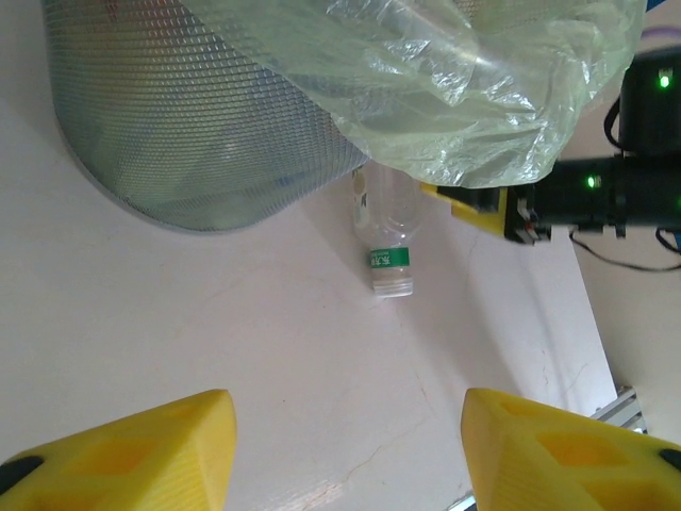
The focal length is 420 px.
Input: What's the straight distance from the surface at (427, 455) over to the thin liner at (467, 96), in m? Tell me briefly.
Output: The distance separating the surface at (427, 455) and the thin liner at (467, 96) is roughly 0.397 m.
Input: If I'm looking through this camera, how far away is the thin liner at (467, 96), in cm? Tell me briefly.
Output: The camera sees the thin liner at (467, 96) at a depth of 13.3 cm.
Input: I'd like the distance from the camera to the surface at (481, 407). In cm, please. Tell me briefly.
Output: From where the picture was taken, the surface at (481, 407) is about 8.2 cm away.
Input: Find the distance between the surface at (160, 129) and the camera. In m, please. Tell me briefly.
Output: The depth of the surface at (160, 129) is 0.211 m.
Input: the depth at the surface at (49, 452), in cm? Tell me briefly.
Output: The depth of the surface at (49, 452) is 6.6 cm.
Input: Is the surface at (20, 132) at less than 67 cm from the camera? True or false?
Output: true
